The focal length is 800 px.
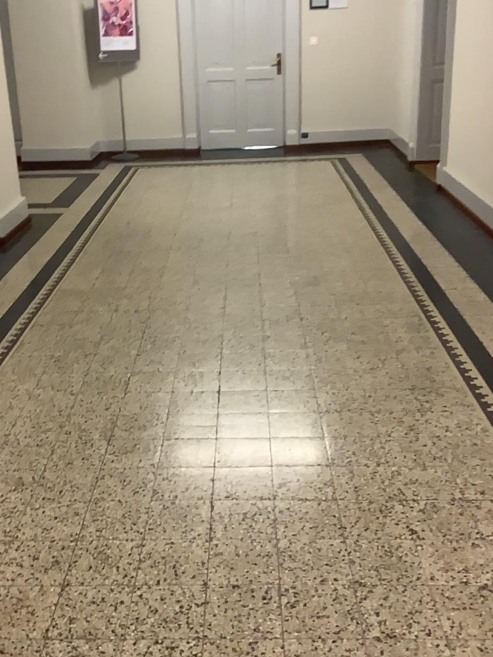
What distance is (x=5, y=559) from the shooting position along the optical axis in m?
2.36

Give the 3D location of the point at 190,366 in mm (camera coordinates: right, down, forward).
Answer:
(-249, 170, 3596)

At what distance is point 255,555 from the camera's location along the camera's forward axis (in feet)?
7.78

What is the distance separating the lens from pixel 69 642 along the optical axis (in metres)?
2.06

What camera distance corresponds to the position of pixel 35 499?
8.72 feet

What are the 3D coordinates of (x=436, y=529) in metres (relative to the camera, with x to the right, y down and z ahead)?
(0.56, 0.60, 2.47)

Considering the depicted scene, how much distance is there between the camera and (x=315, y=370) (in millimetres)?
3544

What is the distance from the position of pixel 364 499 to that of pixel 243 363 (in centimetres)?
114

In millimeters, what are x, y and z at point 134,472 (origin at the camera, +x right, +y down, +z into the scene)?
(-390, 497, 2801)

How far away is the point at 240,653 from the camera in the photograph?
202 cm

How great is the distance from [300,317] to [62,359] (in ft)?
4.02

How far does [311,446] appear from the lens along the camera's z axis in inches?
116

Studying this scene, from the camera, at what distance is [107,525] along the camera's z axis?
252 cm

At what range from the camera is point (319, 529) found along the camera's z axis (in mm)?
2488
